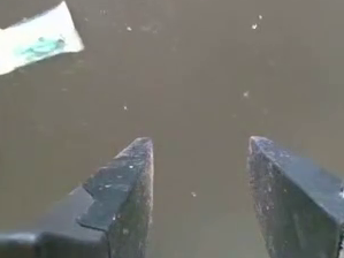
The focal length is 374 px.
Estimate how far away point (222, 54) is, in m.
0.26
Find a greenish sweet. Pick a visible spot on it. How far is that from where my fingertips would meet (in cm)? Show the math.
Where the fingertips would meet: pixel (206, 153), depth ~ 10.9 cm
Greenish sweet: pixel (33, 39), depth ~ 30.3 cm
Ahead = object depth - fingertip depth = 30.3 - 10.9 = 19.4 cm
Right of the fingertips ~ -12.2 cm
Down from the fingertips ~ -5.9 cm
Straight-line distance = sqrt(ahead**2 + right**2 + down**2) = sqrt(19.4**2 + (-12.2)**2 + (-5.9)**2) = 23.7 cm
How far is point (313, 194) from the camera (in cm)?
7.0
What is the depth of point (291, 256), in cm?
7.7
